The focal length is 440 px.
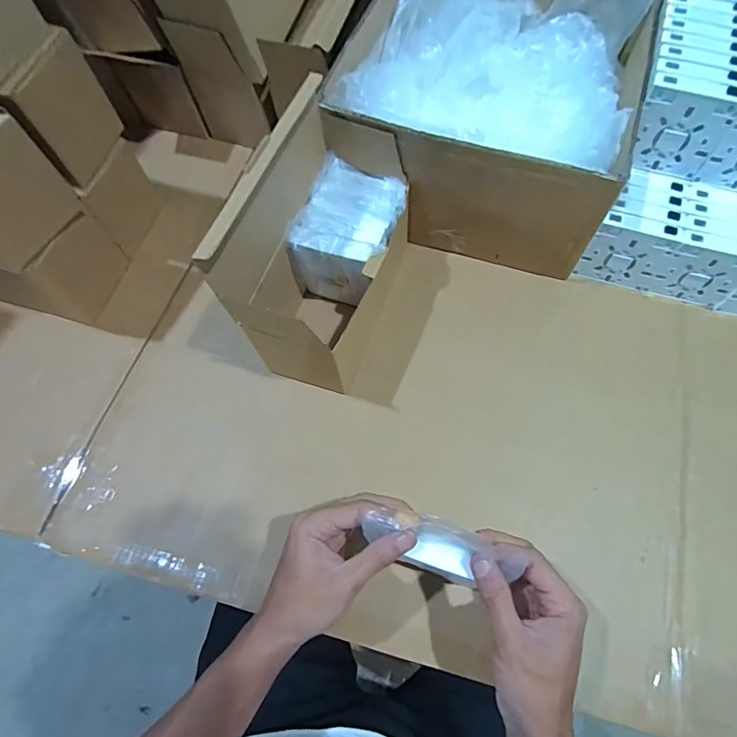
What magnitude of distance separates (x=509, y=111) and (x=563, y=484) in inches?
16.04

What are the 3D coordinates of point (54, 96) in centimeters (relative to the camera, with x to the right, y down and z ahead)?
(-28.4, -24.6, 45.3)

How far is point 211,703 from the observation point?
0.305 m

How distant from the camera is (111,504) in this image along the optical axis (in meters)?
0.441

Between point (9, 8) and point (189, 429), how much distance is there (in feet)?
1.244

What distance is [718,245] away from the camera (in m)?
0.441

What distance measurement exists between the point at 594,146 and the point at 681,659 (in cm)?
48.9

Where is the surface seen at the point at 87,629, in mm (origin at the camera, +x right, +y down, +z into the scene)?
(-661, 628, 1068)

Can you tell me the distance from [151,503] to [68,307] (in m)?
0.233

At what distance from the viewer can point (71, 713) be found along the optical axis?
3.342 ft

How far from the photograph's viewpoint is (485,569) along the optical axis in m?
0.298

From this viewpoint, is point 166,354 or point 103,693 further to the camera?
point 103,693

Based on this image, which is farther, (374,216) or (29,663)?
(29,663)

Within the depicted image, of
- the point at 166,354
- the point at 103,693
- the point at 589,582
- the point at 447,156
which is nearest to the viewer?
the point at 589,582

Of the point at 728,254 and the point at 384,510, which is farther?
the point at 728,254

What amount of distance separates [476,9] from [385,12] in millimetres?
104

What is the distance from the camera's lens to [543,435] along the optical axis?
447 mm

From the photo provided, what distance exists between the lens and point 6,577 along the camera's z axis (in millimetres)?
1134

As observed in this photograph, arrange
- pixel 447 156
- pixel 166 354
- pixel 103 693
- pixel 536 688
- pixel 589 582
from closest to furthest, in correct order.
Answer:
pixel 536 688
pixel 589 582
pixel 447 156
pixel 166 354
pixel 103 693

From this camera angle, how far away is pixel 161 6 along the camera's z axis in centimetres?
52.2

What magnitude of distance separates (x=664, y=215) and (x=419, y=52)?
0.365 metres

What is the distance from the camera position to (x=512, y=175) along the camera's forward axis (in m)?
0.427

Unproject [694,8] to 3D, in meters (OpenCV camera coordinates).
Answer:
(0.345, -0.374, 0.459)
